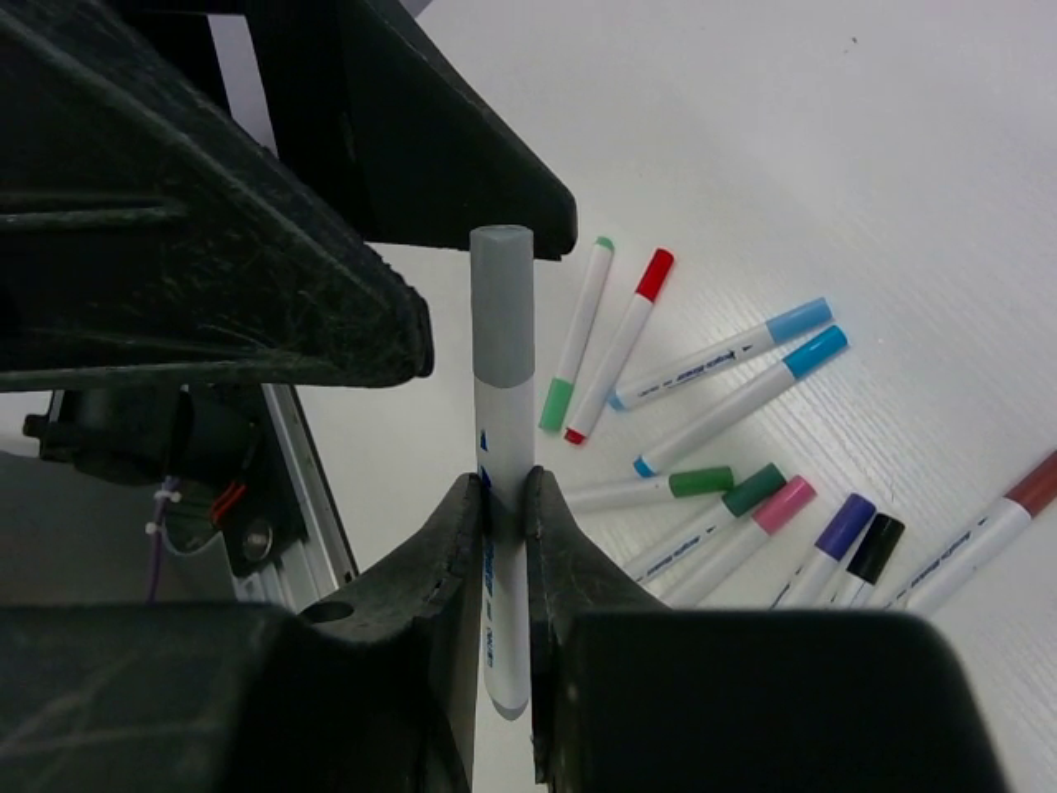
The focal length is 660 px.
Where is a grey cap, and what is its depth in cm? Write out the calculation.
Position in the image: (501, 248)
Edge pixels: (501, 226), (503, 387)
Apparent size = √((503 − 501)² + (387 − 226)²) = 161 px
True size ≈ 3.1 cm
Distance = focal length × true size ÷ apparent size = 660 × 3.1 ÷ 161 = 12.7 cm
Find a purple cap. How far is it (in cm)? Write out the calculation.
Position in the image: (853, 516)
Edge pixels: (826, 554), (865, 499)
Apparent size = √((865 − 826)² + (554 − 499)²) = 67 px
True size ≈ 3.0 cm
Distance = focal length × true size ÷ apparent size = 660 × 3.0 ÷ 67 = 29.6 cm
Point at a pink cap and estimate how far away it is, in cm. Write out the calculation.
Position in the image: (790, 499)
Edge pixels: (761, 526), (808, 482)
Apparent size = √((808 − 761)² + (526 − 482)²) = 64 px
True size ≈ 3.0 cm
Distance = focal length × true size ÷ apparent size = 660 × 3.0 ÷ 64 = 30.9 cm
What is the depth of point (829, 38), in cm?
36.3
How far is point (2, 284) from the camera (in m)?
0.099
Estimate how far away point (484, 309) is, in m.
0.124
